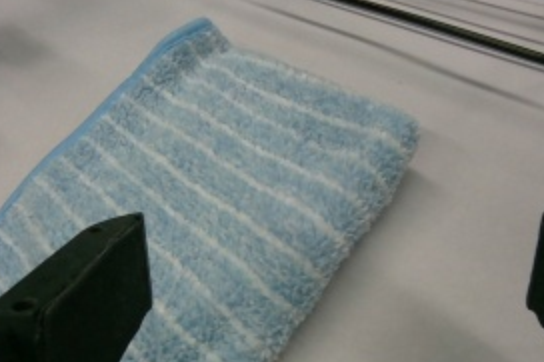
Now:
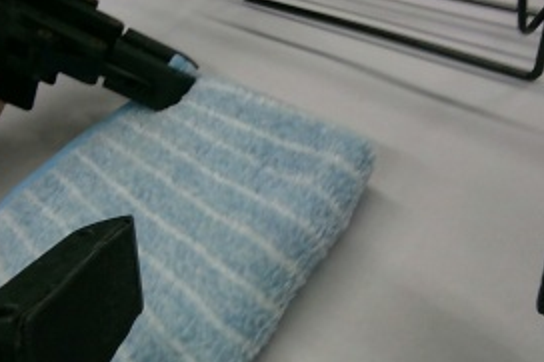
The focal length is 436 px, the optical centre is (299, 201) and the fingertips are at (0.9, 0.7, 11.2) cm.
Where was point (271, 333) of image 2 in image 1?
[315, 302]
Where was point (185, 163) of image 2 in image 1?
[225, 135]
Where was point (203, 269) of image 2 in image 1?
[248, 237]
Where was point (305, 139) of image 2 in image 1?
[349, 115]
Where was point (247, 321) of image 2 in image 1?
[295, 288]
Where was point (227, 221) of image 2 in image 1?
[271, 192]
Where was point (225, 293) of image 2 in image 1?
[272, 260]
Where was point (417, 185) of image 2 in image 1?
[456, 167]
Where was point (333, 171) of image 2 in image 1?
[380, 146]
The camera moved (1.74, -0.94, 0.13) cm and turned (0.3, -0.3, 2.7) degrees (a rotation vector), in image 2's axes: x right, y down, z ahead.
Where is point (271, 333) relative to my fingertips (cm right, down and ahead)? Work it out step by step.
Match in image 1: (315, 302)
Lens distortion: small
With the camera's turn undone = (315, 302) rotated by (-0.3, 0.3, -2.7) degrees = (322, 304)
Disparity in x = 322 - 271 = 51 px
Pixels from centre = 322 - 299 = 23 px
Depth = (focal length * move right - pixels from centre * move ahead) / disparity = (436 * 1.74 - 23 * 0.13) / 51 = (758.64 - 2.99) / 51 = 755.65 / 51 = 14.8 cm
Right of the camera = (x - centre x) * depth / focal length = (271 - 299) * 14.8 / 436 = -1.0 cm
Down from the camera = (y - centre y) * depth / focal length = (333 - 201) * 14.8 / 436 = 4.5 cm
From the fingertips = (right, down, depth) - fingertips = (-1.0, 4.5, 14.8) - (0.9, 0.7, 11.2) = (-1.9, 3.8, 3.6) cm
Between the fingers? no
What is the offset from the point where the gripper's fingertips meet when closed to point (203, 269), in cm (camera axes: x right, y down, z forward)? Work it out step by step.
Match in image 1: (248, 237)
Lens distortion: small
With the camera's turn undone = (248, 237) rotated by (-0.3, 0.3, -2.7) degrees = (252, 242)
Disparity in x = 252 - 203 = 49 px
Pixels from centre = 252 - 299 = -47 px
Depth = (focal length * move right - pixels from centre * move ahead) / disparity = (436 * 1.74 - (-47) * 0.13) / 49 = (758.64 - (-6.11)) / 49 = 764.75 / 49 = 15.6 cm
Right of the camera = (x - centre x) * depth / focal length = (203 - 299) * 15.6 / 436 = -3.4 cm
Down from the camera = (y - centre y) * depth / focal length = (269 - 201) * 15.6 / 436 = 2.4 cm
From the fingertips = (right, down, depth) - fingertips = (-3.4, 2.4, 15.6) - (0.9, 0.7, 11.2) = (-4.3, 1.7, 4.4) cm
Between the fingers? no
